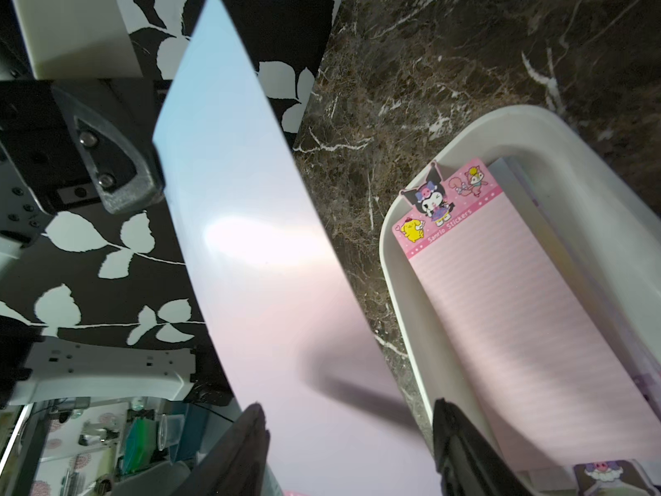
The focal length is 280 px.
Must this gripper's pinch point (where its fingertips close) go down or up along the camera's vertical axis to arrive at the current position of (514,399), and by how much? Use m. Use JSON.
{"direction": "down", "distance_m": 0.060}

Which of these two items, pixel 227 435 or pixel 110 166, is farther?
pixel 110 166

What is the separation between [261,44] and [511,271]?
0.642 meters

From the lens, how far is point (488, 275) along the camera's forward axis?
21.5cm

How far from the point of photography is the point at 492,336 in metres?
0.216

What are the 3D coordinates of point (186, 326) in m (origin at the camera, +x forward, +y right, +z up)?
(0.813, -0.408, -0.210)

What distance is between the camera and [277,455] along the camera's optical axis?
0.134 m

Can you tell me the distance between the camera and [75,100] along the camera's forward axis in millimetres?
132

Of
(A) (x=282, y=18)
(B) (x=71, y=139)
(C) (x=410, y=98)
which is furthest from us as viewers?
(A) (x=282, y=18)

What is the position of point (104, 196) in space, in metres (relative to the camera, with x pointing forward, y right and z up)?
(0.138, -0.106, 0.022)

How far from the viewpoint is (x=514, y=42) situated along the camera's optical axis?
264 mm

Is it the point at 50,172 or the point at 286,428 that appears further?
the point at 50,172

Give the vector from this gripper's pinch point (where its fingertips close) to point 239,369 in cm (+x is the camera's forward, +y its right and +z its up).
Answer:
(4.9, -5.2, -0.5)

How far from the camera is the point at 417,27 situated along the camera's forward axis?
38.2 cm

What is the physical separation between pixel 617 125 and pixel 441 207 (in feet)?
0.427

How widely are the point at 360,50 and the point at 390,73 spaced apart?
0.394 feet

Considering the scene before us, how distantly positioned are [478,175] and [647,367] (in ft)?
0.519

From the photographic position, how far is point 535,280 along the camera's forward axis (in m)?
0.198

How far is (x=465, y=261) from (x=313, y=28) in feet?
2.077

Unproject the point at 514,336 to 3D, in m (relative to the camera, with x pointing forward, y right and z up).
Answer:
(0.208, 0.144, -0.065)

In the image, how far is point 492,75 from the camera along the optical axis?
0.913ft

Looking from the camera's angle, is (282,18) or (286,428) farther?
(282,18)

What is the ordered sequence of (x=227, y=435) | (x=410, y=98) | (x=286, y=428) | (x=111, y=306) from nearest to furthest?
1. (x=227, y=435)
2. (x=286, y=428)
3. (x=410, y=98)
4. (x=111, y=306)

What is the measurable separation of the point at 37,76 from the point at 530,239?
30.5 centimetres

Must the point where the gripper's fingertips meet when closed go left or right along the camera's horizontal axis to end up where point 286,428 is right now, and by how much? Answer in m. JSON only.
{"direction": "left", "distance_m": 0.027}

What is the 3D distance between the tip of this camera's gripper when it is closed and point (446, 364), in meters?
0.177

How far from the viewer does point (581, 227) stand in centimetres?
19.7
